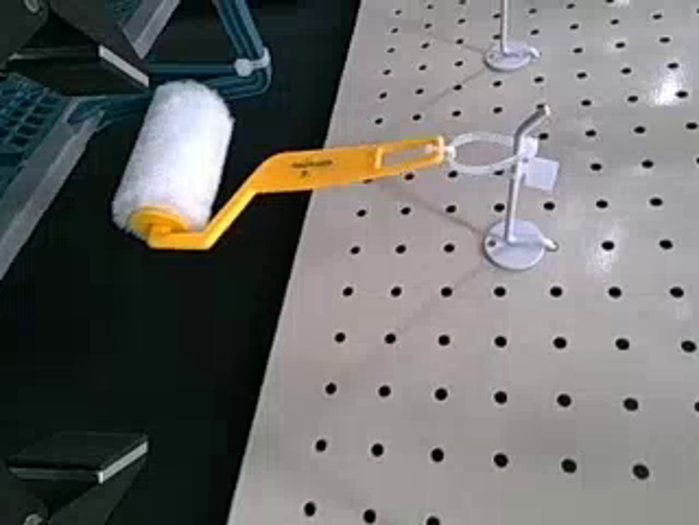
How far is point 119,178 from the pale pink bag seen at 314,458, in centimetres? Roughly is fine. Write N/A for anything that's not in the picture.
N/A

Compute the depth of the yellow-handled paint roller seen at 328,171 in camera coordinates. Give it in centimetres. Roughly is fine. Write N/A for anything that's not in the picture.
22 centimetres

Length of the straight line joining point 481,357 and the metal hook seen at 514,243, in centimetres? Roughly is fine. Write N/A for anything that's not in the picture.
7 centimetres

